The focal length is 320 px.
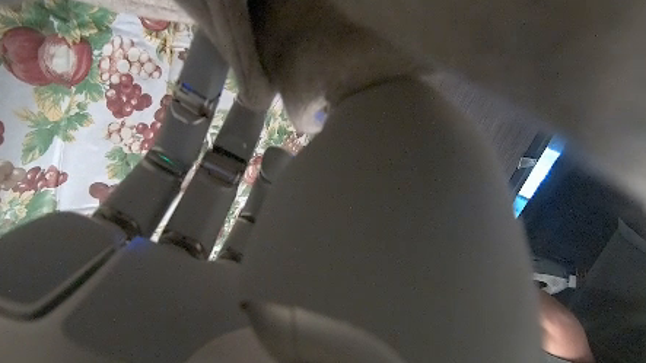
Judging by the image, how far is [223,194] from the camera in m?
0.112

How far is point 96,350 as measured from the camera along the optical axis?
0.047m

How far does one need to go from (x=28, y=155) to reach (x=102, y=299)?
44.9cm

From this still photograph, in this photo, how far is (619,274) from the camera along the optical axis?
112.5 centimetres

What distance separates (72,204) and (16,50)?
8.37 inches

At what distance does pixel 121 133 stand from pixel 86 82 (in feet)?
0.291

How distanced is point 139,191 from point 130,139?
46.0 centimetres

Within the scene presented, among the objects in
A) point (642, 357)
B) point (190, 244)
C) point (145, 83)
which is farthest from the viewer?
point (642, 357)

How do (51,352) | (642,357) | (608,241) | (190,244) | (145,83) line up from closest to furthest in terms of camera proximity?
(51,352)
(190,244)
(145,83)
(642,357)
(608,241)

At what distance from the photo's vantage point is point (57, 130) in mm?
379

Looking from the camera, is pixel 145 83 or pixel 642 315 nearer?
pixel 145 83

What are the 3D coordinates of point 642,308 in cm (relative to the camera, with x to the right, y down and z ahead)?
(90.1, 33.8, 104.4)

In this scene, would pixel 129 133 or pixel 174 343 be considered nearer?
pixel 174 343

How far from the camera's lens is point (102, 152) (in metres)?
0.453

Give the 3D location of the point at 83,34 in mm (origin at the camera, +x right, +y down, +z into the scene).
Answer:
(-287, -163, 360)

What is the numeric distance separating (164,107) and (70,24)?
168mm

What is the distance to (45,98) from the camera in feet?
1.155

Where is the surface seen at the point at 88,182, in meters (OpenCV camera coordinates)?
(-0.358, 0.002, 0.454)

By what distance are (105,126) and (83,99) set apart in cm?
5.0

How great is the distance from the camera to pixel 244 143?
12.0 centimetres

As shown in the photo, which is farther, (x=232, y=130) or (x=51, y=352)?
(x=232, y=130)

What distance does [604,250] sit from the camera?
3.882 feet

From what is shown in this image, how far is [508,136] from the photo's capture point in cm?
190.9
